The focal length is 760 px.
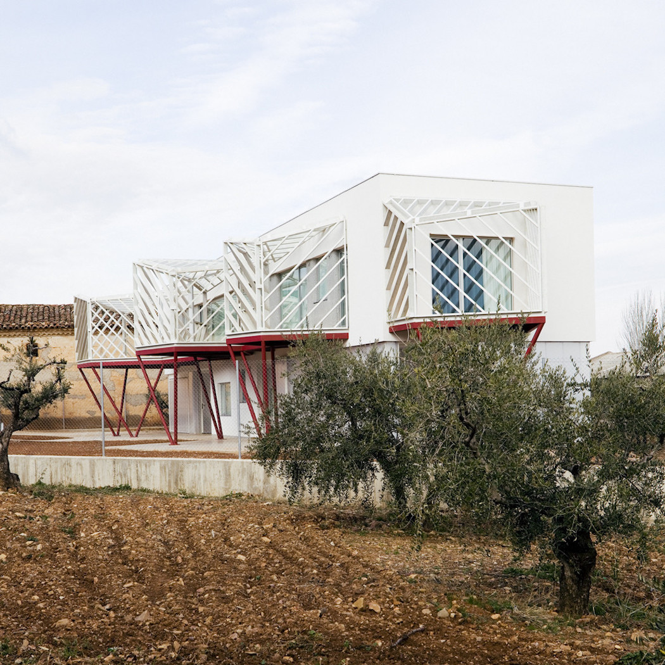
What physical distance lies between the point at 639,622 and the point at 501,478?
78.6 inches

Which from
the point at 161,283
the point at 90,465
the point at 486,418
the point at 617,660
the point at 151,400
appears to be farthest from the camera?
the point at 151,400

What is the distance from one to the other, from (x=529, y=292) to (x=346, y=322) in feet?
14.4

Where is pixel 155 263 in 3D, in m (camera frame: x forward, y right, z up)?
(22.66, -5.31, 2.08)

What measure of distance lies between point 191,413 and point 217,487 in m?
14.8

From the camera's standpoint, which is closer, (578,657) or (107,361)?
(578,657)

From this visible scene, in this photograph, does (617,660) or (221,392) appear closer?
(617,660)

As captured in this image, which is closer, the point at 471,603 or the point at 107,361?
the point at 471,603

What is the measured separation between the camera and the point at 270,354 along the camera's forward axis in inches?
798

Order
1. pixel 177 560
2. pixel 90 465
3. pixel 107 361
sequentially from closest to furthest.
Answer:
pixel 177 560
pixel 90 465
pixel 107 361

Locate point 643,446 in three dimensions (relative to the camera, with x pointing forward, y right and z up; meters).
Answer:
(7.32, 3.02, -1.10)

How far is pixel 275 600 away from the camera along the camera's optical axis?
7406mm

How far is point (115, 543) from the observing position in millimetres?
10008

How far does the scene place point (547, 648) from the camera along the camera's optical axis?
20.1 ft

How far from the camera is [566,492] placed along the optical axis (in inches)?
267

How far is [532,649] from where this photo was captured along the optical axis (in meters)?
6.12

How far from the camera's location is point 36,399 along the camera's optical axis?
14180 mm

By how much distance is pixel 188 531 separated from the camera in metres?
10.7

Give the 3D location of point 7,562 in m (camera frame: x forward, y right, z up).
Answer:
(8.69, -3.73, -2.64)

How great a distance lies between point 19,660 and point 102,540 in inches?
168

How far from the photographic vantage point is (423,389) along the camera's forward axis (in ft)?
24.1

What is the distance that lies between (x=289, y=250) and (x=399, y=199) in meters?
4.17

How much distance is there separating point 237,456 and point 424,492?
7.54 m
